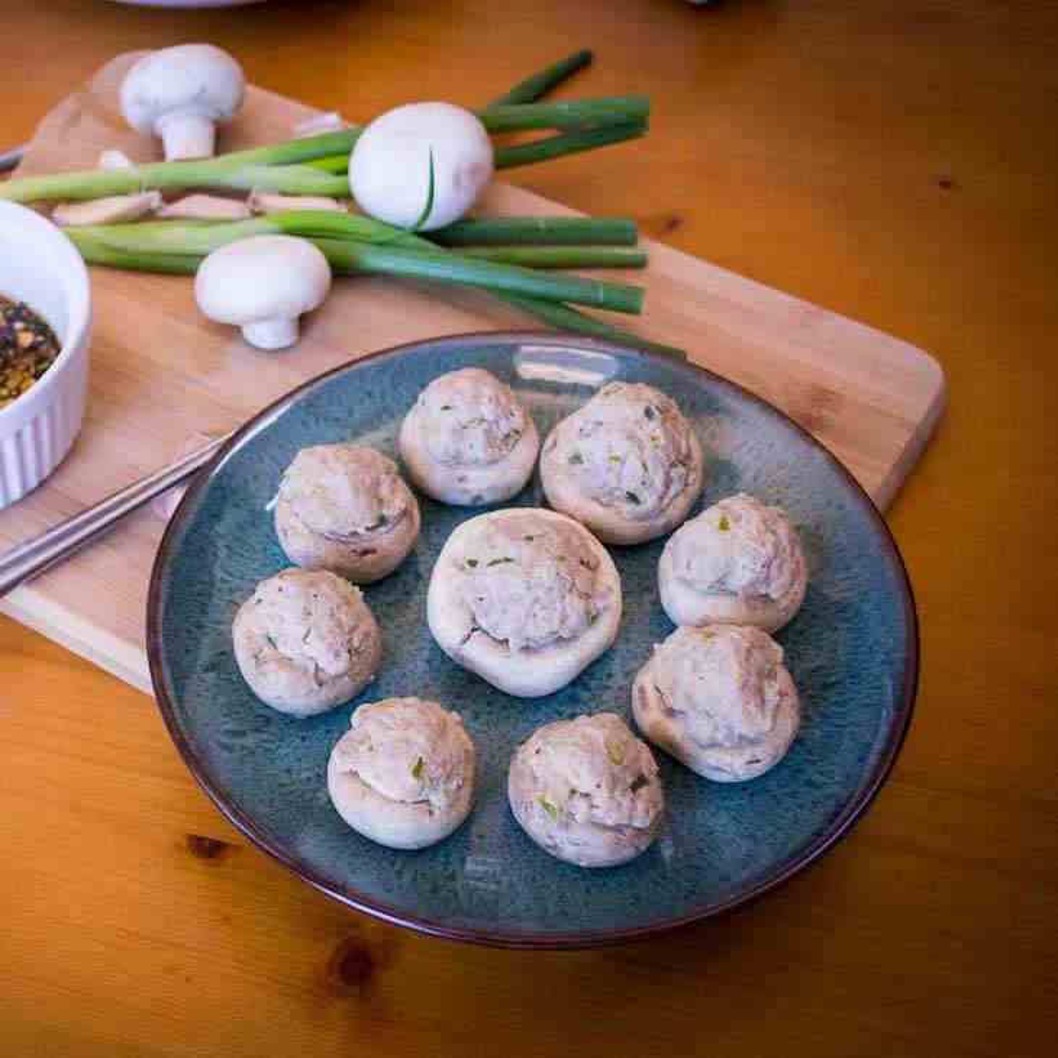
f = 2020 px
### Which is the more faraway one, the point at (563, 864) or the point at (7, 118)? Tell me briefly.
I'd go with the point at (7, 118).

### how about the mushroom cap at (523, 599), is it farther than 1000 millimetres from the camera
no

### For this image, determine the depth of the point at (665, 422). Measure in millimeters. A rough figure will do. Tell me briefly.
Close to 586 millimetres.

